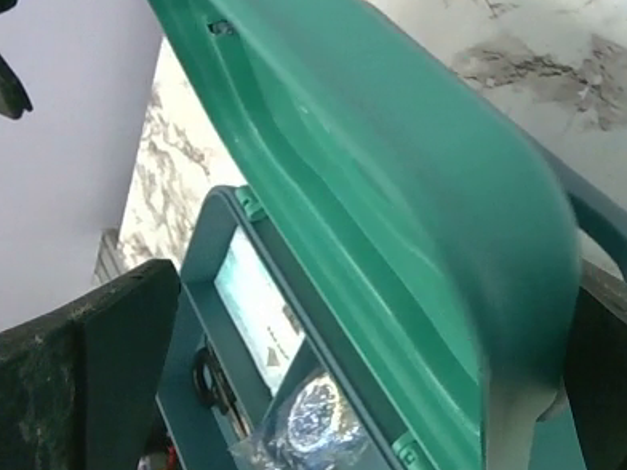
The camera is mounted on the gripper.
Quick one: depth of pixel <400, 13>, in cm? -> 39.7 cm
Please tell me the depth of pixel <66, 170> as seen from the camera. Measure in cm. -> 80.7 cm
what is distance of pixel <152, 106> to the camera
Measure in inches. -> 29.3 in
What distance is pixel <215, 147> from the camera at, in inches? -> 24.3 in
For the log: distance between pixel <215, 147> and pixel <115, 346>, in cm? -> 51.2 cm
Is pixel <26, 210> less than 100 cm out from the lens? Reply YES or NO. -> YES
